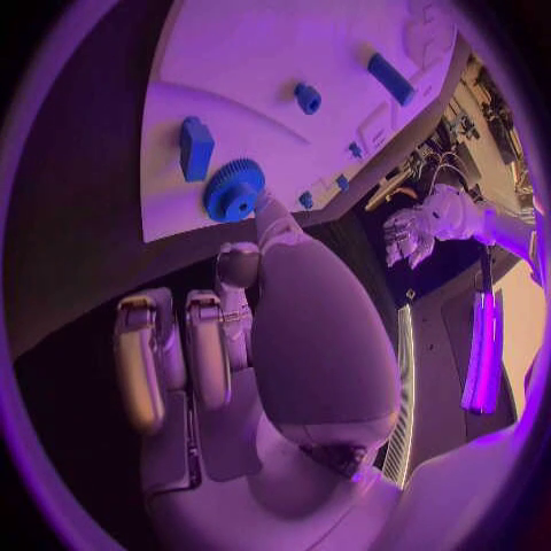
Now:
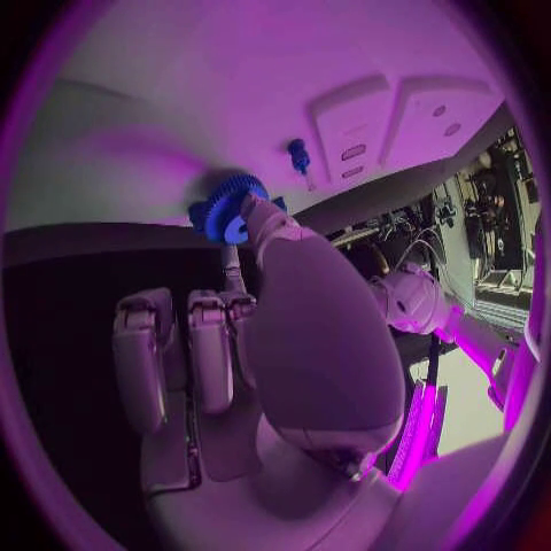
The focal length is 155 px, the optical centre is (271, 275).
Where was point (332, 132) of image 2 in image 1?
[368, 134]
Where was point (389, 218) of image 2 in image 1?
[417, 155]
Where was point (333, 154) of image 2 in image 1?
[369, 141]
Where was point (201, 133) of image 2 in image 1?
[320, 155]
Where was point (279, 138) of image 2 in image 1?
[346, 145]
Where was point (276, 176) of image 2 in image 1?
[342, 163]
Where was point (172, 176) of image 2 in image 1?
[302, 178]
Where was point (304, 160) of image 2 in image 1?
[358, 150]
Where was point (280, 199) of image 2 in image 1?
[343, 175]
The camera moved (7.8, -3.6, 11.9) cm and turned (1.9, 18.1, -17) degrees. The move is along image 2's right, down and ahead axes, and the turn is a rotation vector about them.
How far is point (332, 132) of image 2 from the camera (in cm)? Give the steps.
Match in image 1: (368, 134)
Lens distortion: too large to triangulate
Depth ~ 8.4 cm
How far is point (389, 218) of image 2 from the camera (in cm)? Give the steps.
Match in image 1: (417, 155)
Lens distortion: too large to triangulate
Depth ~ 106.6 cm
